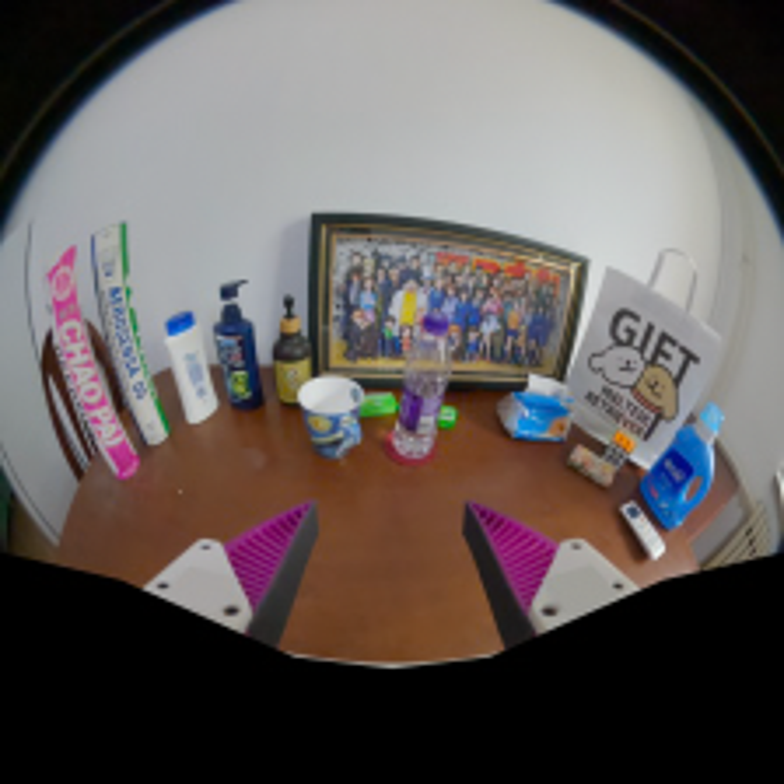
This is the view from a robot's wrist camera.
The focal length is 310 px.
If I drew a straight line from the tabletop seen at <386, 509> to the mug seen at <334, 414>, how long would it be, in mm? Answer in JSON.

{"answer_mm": 149}

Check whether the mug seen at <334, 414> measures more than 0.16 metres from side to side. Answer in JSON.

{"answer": false}

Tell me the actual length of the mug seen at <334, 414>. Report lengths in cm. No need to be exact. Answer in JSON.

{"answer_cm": 12}

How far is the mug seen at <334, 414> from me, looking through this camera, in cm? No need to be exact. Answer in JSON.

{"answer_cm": 39}

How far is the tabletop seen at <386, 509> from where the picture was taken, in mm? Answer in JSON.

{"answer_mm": 401}

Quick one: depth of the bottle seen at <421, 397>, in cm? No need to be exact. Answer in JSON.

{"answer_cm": 41}

